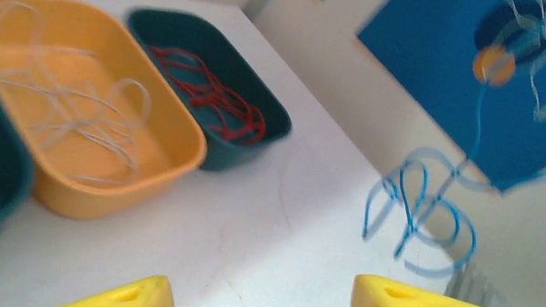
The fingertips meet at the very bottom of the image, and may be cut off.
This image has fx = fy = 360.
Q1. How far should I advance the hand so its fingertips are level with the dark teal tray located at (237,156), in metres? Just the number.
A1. 0.308

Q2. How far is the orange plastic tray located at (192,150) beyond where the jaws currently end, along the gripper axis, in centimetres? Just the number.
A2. 27.5

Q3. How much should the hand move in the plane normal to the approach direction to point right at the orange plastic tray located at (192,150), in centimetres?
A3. left by 7.1, down by 8.2

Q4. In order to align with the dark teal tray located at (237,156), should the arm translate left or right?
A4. left

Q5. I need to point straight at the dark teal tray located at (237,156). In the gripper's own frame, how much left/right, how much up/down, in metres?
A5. left by 0.025, down by 0.105

